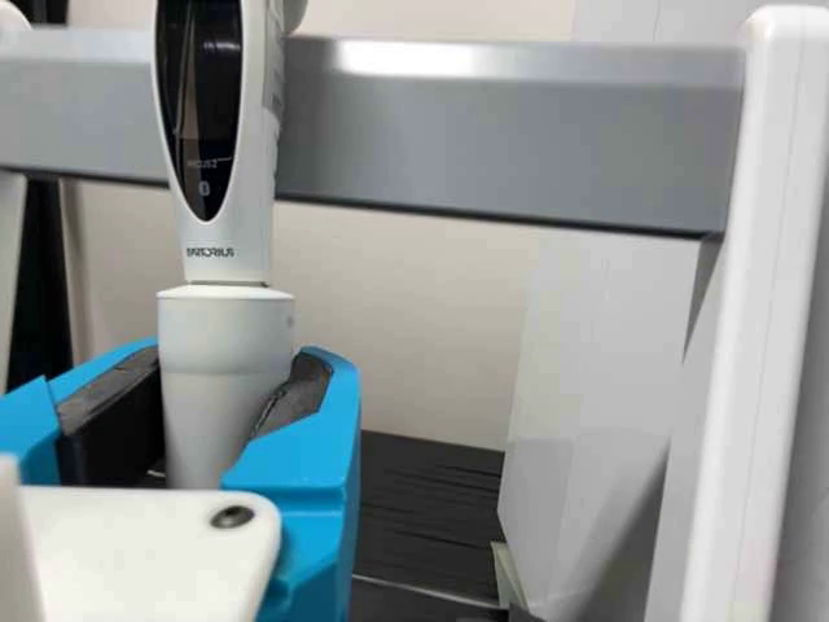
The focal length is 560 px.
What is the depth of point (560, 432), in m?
0.370
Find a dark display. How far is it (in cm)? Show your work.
Position in the image: (197, 31)
Edges: (162, 110), (238, 110)
Apparent span = 238 − 162 = 76 px
Physical span ≈ 1.5 cm
Distance = focal length × physical span ÷ apparent span = 560 × 1.5 ÷ 76 = 11.1 cm
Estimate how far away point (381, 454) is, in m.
0.685
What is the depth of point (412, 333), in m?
0.812
